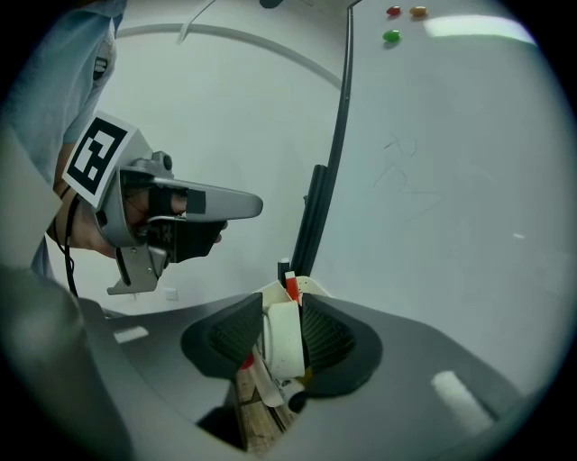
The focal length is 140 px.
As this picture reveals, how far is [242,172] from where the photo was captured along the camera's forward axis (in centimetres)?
68.3

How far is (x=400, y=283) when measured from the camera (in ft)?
0.321

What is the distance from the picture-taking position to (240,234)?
2.504 feet

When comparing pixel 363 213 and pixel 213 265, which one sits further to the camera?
pixel 213 265

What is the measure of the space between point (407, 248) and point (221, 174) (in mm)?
768

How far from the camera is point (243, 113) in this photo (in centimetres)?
59.1

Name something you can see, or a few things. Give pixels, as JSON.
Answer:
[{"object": "eraser", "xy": [281, 342]}]

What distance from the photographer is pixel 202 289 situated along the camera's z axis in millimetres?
740

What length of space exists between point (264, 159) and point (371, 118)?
68.5cm

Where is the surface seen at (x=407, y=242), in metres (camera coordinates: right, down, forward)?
(0.104, 0.012, 0.097)

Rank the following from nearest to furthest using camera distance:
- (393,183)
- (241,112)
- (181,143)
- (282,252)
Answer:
(393,183) → (181,143) → (241,112) → (282,252)

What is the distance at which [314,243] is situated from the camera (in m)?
0.196

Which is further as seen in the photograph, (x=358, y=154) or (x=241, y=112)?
(x=241, y=112)

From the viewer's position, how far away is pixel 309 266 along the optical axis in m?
0.201

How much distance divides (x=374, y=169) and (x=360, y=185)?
0.076 ft

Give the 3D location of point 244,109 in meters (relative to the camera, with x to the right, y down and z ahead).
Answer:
(-0.237, -0.658, 0.584)

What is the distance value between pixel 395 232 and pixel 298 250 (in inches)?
5.28

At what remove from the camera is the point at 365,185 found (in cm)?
13.5
